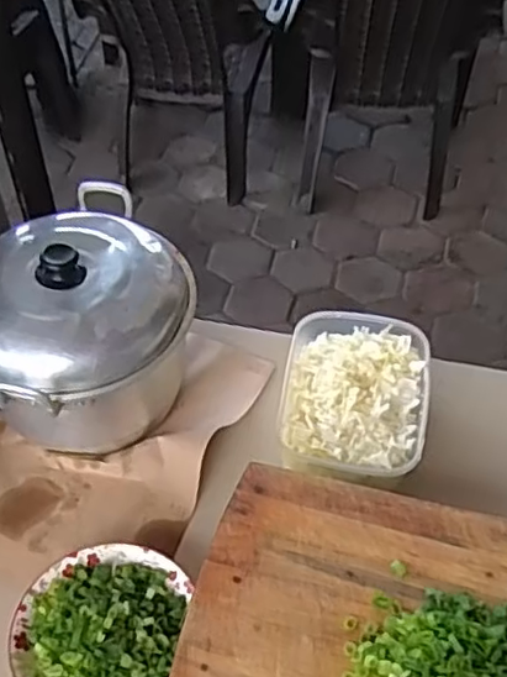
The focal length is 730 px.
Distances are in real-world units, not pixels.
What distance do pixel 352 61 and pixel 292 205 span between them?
0.515m

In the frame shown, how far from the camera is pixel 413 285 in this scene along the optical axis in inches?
92.41

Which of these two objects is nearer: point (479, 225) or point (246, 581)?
point (246, 581)

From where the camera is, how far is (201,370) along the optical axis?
89.1 cm

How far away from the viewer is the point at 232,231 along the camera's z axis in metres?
2.570

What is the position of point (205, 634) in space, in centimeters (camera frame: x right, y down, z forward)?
(-3.5, 22.2, 52.4)

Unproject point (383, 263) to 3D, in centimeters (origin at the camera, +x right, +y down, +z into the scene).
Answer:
(40.5, -22.3, 244.5)

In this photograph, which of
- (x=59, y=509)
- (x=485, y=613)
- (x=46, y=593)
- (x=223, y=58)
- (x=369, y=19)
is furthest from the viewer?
(x=223, y=58)

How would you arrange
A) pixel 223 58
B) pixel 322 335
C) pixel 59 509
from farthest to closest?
pixel 223 58, pixel 322 335, pixel 59 509

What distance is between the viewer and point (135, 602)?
2.052 ft

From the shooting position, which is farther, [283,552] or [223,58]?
[223,58]

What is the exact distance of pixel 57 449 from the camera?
2.664ft

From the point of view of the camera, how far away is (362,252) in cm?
249.8

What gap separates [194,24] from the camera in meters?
2.263

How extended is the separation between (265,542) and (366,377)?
0.885 feet

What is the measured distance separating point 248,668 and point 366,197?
7.532 feet

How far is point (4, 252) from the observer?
771 mm

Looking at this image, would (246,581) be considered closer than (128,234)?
Yes

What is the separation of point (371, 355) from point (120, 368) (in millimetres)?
276

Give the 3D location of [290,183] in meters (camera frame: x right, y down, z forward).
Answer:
(0.121, -0.528, 2.717)

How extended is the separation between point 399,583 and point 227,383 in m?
0.369

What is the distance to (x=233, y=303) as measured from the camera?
2.358 m

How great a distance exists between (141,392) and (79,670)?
1.004 feet
